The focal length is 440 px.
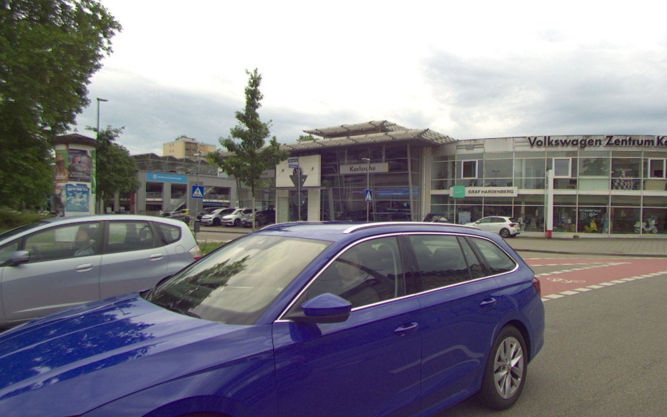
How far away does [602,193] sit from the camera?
3231cm

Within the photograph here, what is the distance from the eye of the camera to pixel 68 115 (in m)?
25.0

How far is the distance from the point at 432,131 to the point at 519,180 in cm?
805

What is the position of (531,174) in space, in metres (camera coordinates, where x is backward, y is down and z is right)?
(-33.95, -2.52, 15.24)

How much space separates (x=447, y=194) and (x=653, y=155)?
1453cm

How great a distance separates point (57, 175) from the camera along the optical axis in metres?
16.6

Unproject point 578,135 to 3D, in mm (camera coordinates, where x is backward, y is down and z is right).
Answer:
(-32068, -5058, 17777)

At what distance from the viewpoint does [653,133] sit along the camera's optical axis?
3159cm

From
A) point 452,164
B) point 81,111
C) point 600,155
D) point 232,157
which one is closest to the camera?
point 232,157

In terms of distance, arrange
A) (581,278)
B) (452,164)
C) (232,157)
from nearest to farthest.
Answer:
(581,278) → (232,157) → (452,164)

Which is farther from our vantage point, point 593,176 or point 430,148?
point 430,148

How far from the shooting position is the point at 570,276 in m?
11.7

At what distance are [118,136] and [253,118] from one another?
11454mm

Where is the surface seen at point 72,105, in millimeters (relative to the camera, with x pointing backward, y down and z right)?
(-24558, -5526, -14569)

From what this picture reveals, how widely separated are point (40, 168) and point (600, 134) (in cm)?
3670

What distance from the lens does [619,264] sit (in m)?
14.9

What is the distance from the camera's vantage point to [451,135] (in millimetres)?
34234

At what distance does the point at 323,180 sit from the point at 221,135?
2584 cm

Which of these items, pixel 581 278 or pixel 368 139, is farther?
pixel 368 139

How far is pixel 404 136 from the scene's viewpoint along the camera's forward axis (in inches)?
1301

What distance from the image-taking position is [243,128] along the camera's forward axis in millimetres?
15873

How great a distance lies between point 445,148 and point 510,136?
16.5 ft

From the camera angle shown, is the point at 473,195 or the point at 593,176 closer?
the point at 593,176
